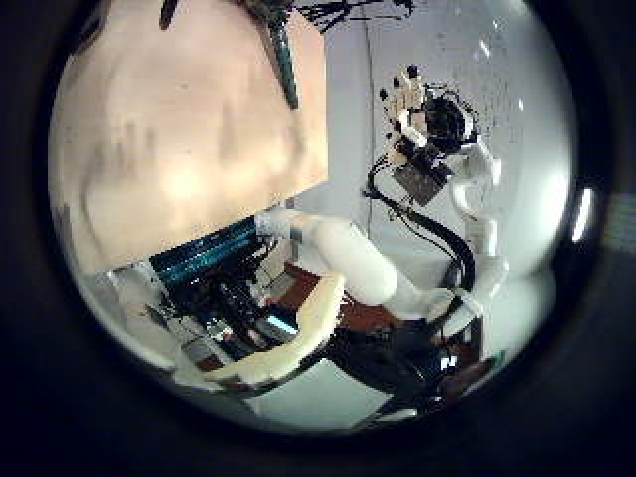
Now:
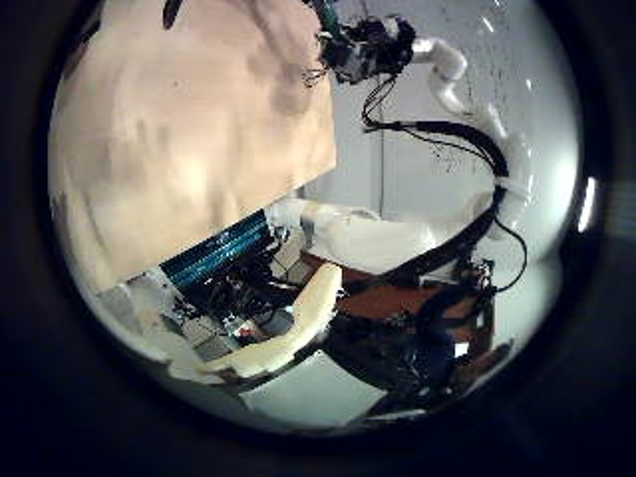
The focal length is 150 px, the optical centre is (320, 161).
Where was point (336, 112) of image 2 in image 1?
[329, 125]
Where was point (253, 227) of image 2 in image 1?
[241, 233]
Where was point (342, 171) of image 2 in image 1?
[333, 184]
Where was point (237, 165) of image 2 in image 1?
[229, 172]
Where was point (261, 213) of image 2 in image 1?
[251, 219]
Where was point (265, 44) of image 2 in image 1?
[260, 54]
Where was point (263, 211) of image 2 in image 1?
[253, 217]
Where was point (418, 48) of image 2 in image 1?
moved
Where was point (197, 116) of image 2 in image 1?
[195, 122]
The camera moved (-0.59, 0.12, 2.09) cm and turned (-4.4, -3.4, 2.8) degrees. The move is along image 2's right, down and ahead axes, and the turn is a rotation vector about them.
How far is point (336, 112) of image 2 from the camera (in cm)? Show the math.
Same point in image 1: (329, 125)
Lens distortion: small
Without the rotation = (329, 125) rotated by (4.4, 3.4, -2.8) degrees = (336, 112)
Parallax in x = 336 - 336 = 0 px, too small to triangulate
Estimated depth: about 116.5 cm
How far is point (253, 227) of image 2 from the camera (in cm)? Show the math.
Same point in image 1: (241, 233)
Lens distortion: too large to triangulate
Estimated depth: about 39.2 cm
